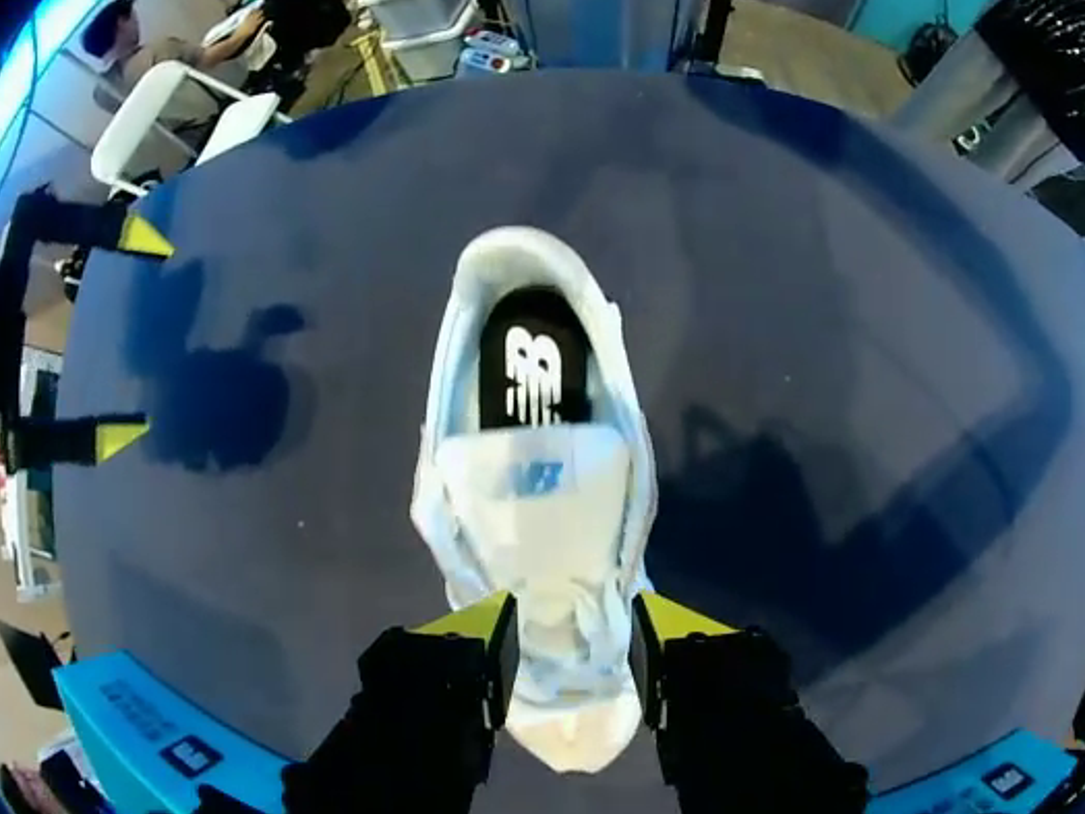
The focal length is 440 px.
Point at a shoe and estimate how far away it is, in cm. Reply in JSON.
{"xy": [535, 487], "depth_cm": 17.0}
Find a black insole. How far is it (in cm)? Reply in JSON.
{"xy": [531, 344], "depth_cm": 21.8}
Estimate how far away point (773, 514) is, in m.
0.25
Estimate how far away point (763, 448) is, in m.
0.26
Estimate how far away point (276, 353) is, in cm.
28.7
